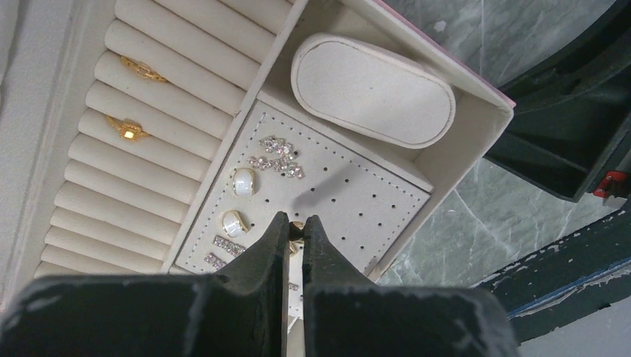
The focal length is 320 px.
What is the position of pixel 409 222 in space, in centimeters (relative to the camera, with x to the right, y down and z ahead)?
(5.0, 2.2, 16.8)

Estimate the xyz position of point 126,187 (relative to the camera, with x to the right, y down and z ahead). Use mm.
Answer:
(-93, 4, 158)

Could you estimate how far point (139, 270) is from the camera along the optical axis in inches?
7.04

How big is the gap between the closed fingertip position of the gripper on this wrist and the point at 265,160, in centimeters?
3.2

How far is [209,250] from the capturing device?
0.17 metres

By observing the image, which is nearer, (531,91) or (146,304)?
(146,304)

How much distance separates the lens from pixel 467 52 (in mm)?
208

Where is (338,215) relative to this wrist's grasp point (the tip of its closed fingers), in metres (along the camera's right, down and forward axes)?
(0.018, 0.000, 0.014)

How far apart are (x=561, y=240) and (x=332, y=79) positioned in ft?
0.93

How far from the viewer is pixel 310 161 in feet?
0.50

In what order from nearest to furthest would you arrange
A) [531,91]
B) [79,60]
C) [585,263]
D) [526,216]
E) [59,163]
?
[79,60]
[59,163]
[531,91]
[526,216]
[585,263]

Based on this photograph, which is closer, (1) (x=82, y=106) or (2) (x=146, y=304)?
(2) (x=146, y=304)

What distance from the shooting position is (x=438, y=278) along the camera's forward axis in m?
0.30

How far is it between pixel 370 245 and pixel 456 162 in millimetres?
60

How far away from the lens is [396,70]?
0.13m

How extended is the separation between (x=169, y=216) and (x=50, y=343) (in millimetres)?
145

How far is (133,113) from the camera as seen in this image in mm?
143

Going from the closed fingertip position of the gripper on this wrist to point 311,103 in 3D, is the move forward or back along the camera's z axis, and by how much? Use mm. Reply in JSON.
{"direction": "back", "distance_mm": 19}

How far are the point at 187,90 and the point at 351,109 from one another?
7.2 centimetres

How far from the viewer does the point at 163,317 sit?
0.03m

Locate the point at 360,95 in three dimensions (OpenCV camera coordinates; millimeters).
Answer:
(19, -34, 130)

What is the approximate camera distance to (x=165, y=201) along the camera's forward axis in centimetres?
16.3

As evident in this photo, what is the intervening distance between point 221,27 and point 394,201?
111 millimetres

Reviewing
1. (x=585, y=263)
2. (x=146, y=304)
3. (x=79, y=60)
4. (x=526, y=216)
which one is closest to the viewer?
(x=146, y=304)

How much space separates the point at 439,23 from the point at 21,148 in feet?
0.74

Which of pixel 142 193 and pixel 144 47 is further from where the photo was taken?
pixel 142 193

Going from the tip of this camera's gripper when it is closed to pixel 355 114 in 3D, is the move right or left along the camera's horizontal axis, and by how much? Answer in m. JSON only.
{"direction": "right", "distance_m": 0.023}
